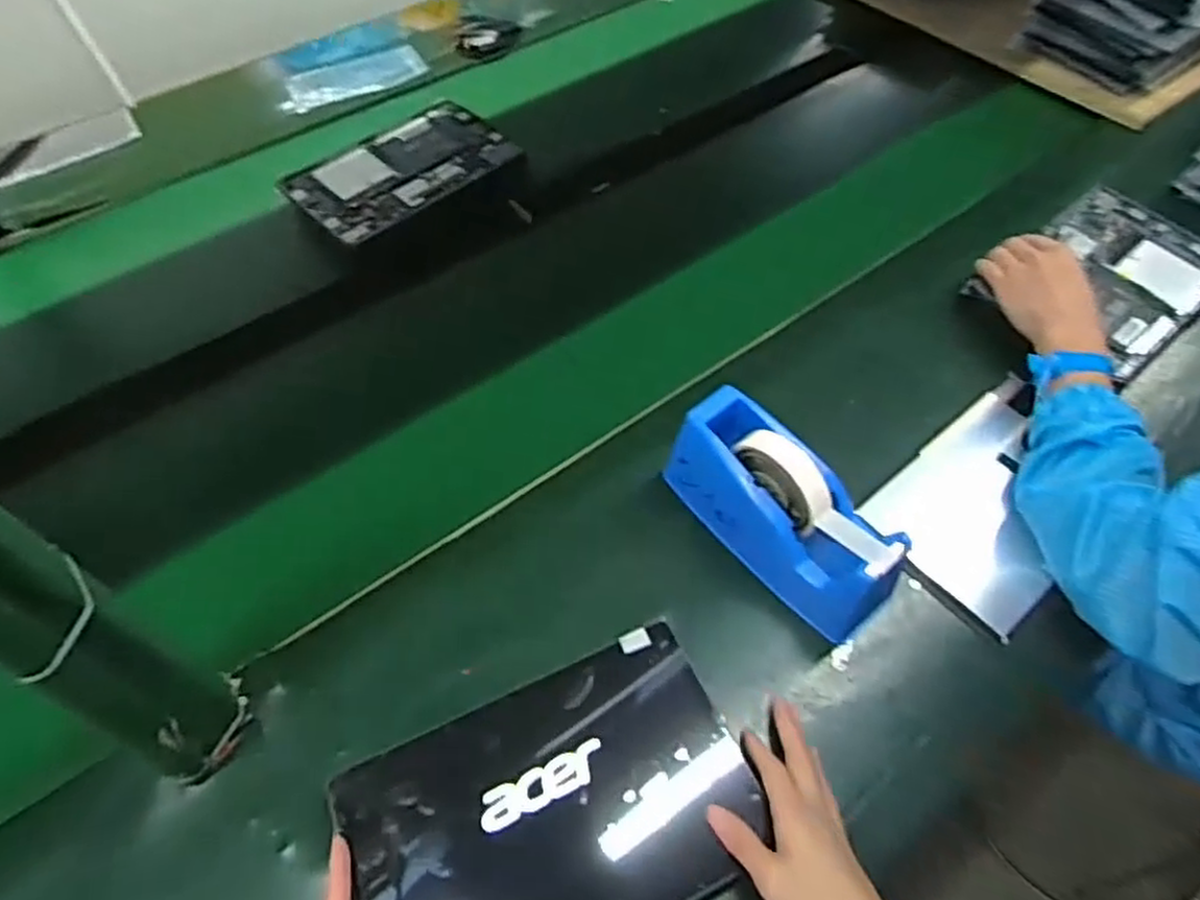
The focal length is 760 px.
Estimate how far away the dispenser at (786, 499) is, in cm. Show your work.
Endpoints: (684, 417), (885, 600)
True size: about 21.5 cm
Apparent size = sqrt((885 - 684)^2 + (600 - 417)^2) = 272 px
Depth = focal length * true size / apparent size = 760 * 21.5 / 272 = 60.1 cm
